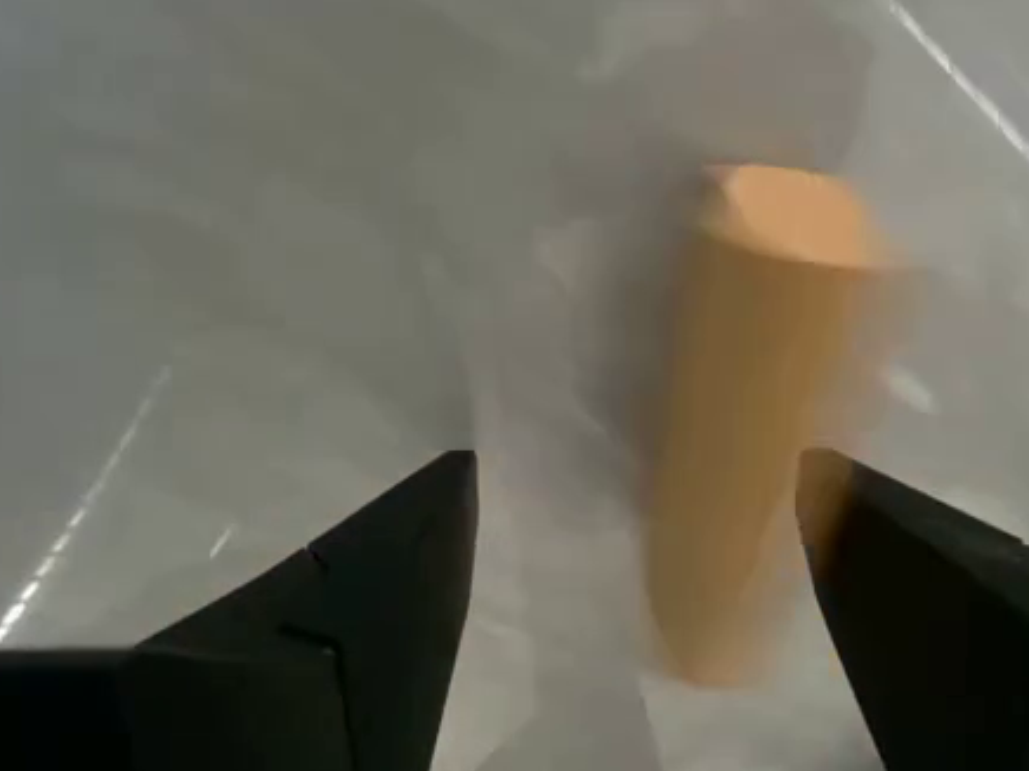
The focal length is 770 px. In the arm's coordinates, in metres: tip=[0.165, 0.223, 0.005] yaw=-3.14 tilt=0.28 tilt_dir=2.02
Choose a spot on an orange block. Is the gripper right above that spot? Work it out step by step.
Orange block: at (761, 423)
Going straight down, the gripper lands at: (641, 423)
Error right in the image ≈ 0.015 m
Error up in the image ≈ 0.008 m
Image right, in the arm's axes = (cos(yaw), sin(yaw)) = (cos(-3.14), sin(-3.14)) = (-1.000, -0.002)
Image up, in the arm's axes = (-sin(yaw), cos(yaw)) = (0.002, -1.000)
Move = error right × image right + error up × image up = 0.015 × (-1.000, -0.002) + 0.008 × (0.002, -1.000) = (-0.015, -0.008) m
Goal = tip + move = (0.165, 0.223) + (-0.015, -0.008) = (0.150, 0.215) m
Distance to move = √((-0.015)² + (-0.008)²) = 0.017 m
Lined up (within 0.02 m)? 0.017 < 0.02, so yes
